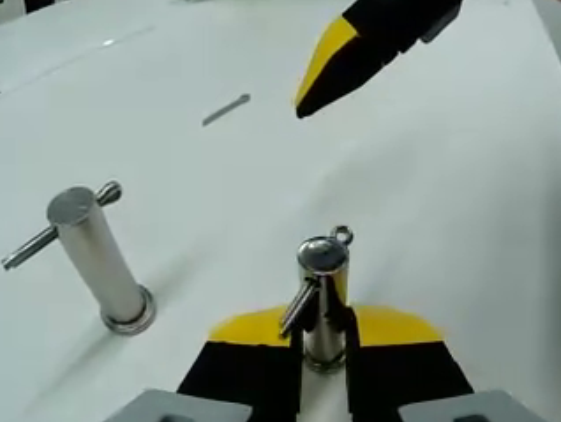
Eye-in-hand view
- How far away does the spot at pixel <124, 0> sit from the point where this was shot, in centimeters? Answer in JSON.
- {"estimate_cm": 69}
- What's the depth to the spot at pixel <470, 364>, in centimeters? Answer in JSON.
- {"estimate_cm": 13}
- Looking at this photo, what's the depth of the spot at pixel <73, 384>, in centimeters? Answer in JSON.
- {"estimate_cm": 13}
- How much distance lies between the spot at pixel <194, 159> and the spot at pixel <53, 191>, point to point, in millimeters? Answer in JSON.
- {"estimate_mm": 101}
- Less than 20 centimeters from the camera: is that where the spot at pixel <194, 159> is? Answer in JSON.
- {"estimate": false}
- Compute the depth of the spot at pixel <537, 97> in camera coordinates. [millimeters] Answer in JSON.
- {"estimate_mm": 303}
